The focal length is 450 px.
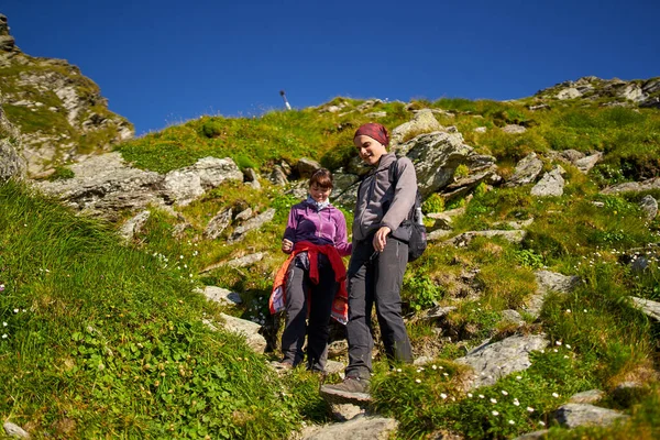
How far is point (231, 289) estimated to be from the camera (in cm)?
871

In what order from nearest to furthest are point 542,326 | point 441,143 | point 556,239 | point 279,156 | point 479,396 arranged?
1. point 479,396
2. point 542,326
3. point 556,239
4. point 441,143
5. point 279,156

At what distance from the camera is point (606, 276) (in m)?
6.32

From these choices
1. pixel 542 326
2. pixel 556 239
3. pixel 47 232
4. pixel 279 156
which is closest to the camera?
pixel 542 326

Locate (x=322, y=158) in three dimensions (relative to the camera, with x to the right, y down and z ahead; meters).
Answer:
(-0.24, -2.03, 14.84)

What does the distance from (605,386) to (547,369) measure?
0.46m

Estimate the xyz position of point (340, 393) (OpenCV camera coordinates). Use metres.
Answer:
(0.10, 1.66, 4.27)

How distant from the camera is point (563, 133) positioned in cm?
1686

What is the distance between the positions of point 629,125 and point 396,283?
17858 millimetres

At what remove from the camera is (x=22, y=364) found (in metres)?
4.22

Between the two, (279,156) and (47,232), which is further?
(279,156)

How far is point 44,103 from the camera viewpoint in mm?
69938

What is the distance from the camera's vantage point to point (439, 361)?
168 inches

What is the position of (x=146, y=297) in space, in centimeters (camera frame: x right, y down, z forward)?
(-223, 94, 541)

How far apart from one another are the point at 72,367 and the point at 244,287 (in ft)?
14.9

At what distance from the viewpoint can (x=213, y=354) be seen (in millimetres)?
4852

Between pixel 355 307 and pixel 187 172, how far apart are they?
30.3 feet

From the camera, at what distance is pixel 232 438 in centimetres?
412

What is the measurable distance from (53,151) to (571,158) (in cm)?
6061

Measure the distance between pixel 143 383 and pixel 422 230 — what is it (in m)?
3.40

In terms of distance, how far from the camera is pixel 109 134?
249ft
